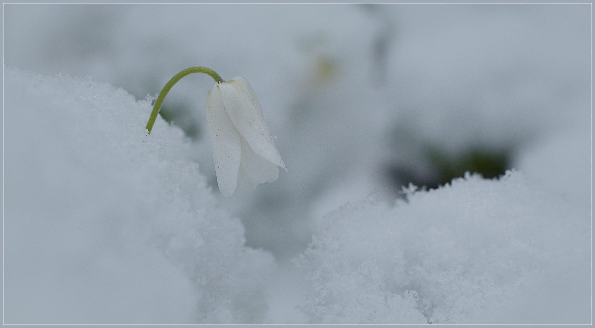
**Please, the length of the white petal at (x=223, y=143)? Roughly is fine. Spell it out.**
Seventeen millimetres.

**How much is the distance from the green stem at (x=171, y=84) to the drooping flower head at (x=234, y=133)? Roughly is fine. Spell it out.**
Thirteen millimetres.

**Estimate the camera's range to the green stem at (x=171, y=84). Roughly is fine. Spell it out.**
Eighty millimetres.

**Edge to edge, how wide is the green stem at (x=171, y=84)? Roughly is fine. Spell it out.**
One millimetre.

